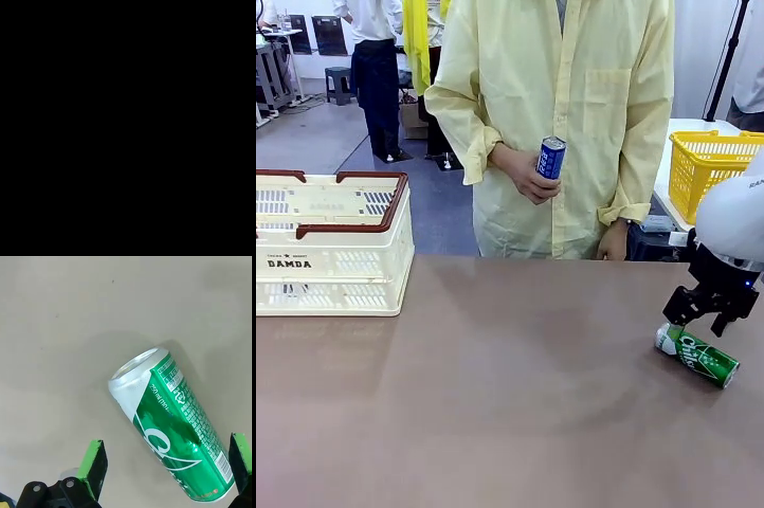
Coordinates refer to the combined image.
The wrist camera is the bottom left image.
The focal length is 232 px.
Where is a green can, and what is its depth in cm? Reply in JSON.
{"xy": [172, 425], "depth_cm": 15.7}
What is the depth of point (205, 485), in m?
0.17
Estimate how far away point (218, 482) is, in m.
0.17
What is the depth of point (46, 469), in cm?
27.1
